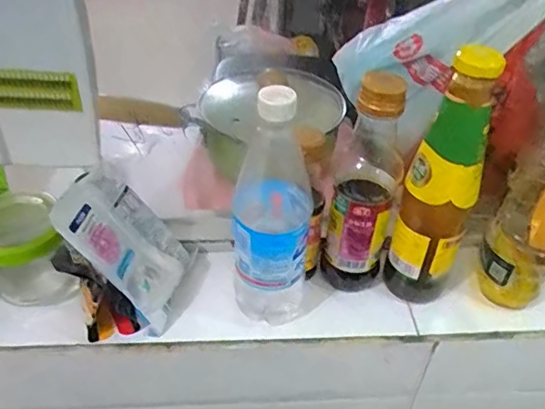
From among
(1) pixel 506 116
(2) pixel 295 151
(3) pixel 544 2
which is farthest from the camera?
(1) pixel 506 116

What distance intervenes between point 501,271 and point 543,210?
0.09 metres

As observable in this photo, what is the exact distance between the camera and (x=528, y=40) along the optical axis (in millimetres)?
516

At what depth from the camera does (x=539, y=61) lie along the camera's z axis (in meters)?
0.52

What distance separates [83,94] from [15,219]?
13.9 cm

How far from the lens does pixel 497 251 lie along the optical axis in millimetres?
523

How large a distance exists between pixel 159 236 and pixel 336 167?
0.658 ft

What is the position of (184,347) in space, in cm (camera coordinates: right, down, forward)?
(-8.9, 14.5, 53.4)

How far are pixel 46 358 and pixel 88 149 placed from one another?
0.24 meters

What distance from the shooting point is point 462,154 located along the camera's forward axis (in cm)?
44.8

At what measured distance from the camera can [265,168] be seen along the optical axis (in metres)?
0.43

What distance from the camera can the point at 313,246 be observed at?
0.55 metres

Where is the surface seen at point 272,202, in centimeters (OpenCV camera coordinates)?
(0.0, -0.2, 50.8)

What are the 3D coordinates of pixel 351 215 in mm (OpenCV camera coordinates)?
(76, 11, 505)

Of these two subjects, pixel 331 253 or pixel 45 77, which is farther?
pixel 331 253

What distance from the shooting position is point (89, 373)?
0.54m

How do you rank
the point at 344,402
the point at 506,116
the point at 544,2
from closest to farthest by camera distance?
the point at 544,2
the point at 506,116
the point at 344,402

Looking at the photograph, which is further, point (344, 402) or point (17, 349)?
point (344, 402)

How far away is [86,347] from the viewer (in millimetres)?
520

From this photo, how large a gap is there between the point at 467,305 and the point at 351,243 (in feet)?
0.58

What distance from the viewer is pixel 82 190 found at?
1.639 feet

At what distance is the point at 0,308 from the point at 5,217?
0.10 m

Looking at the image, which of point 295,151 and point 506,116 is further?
point 506,116
